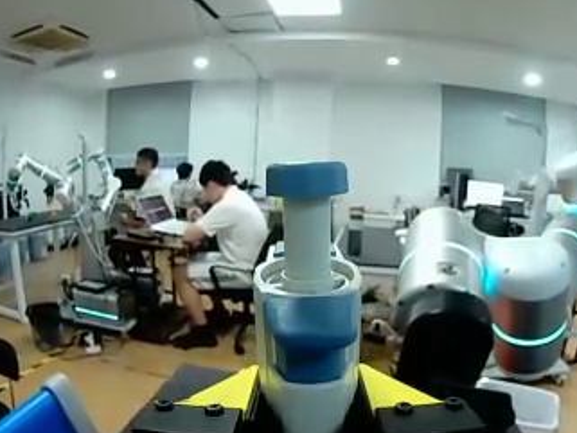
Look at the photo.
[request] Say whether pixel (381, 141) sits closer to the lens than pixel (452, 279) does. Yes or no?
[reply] no
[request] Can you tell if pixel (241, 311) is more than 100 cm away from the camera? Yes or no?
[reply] yes
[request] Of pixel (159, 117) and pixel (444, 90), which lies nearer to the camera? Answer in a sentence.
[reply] Pixel (444, 90) sits closer.
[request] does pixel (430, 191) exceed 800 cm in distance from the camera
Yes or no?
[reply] no
